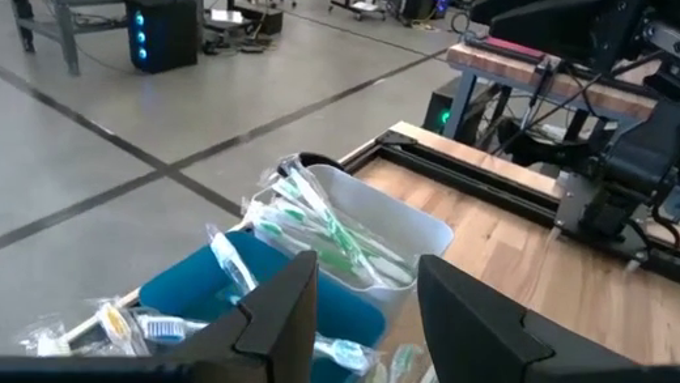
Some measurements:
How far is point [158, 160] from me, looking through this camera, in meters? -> 2.226 m.
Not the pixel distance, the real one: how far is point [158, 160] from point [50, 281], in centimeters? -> 91.5 cm.
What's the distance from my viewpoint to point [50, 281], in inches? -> 57.2 in.
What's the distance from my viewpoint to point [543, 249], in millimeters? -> 601 mm.
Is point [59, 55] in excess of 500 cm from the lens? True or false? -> False.
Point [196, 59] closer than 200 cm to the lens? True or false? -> False.
